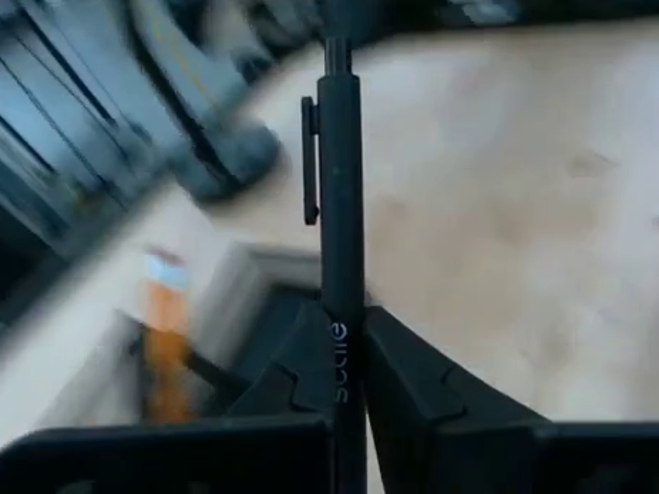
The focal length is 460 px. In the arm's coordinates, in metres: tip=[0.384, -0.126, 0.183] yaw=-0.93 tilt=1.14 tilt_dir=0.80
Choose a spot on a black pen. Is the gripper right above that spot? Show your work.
Black pen: pixel (338, 195)
Going straight down, the gripper lands at: (348, 322)
Error right in the image ~ 0.007 m (as if seen from straight overhead; perspective puts the point's pixel left of the landing spot)
Error up in the image ~ 0.012 m
Image right, in the arm's axes = (cos(yaw), sin(yaw)) = (cos(-0.93), sin(-0.93)) = (0.598, -0.802)
Image up, in the arm's axes = (-sin(yaw), cos(yaw)) = (0.802, 0.598)
Move = error right * image right + error up * image up = 0.007 * (0.598, -0.802) + 0.012 * (0.802, 0.598) = (0.014, 0.002) m
Goal = tip + move = (0.384, -0.126) + (0.014, 0.002) = (0.398, -0.124) m
Length of the move = sqrt(0.014**2 + 0.002**2) = 0.014 m
Lined up (within 0.02 m)? 0.014 < 0.02, so yes
